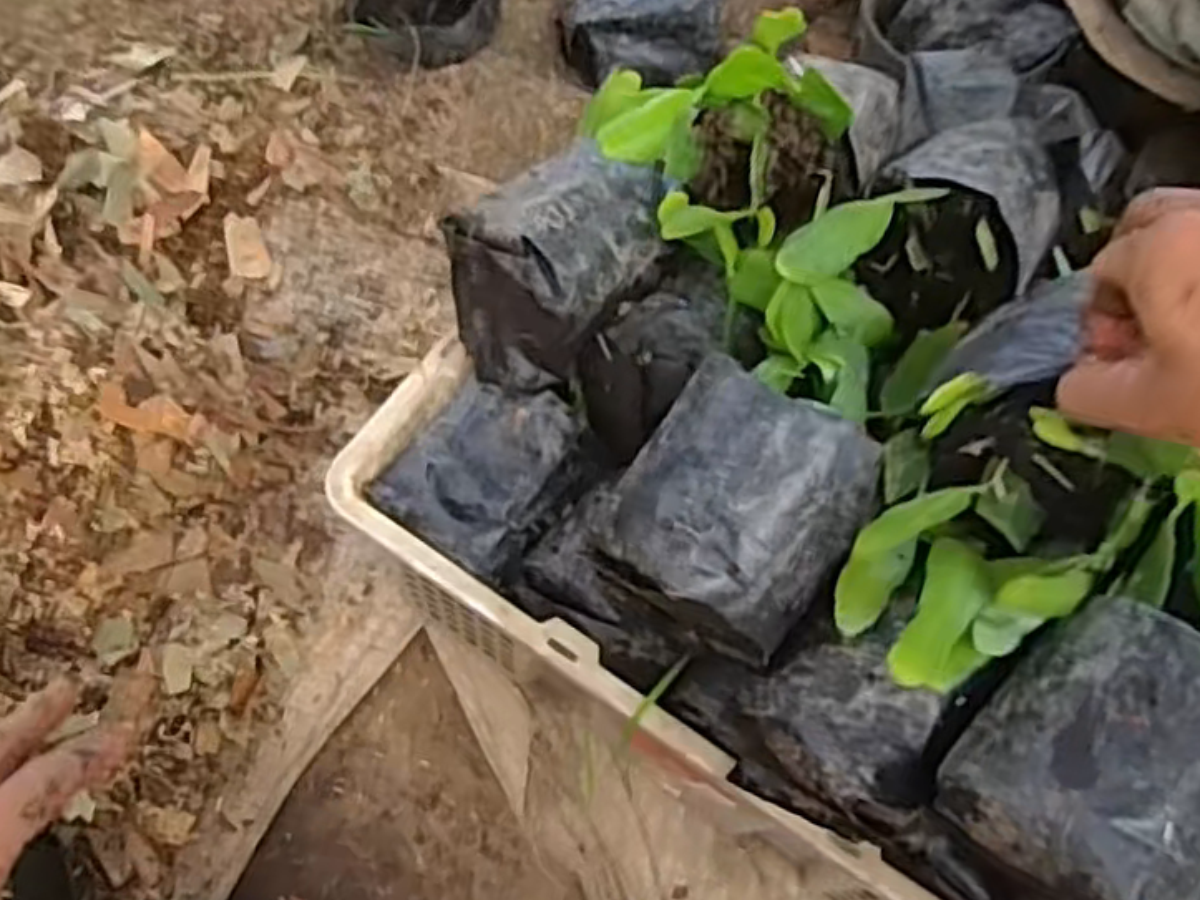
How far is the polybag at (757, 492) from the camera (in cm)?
47.0
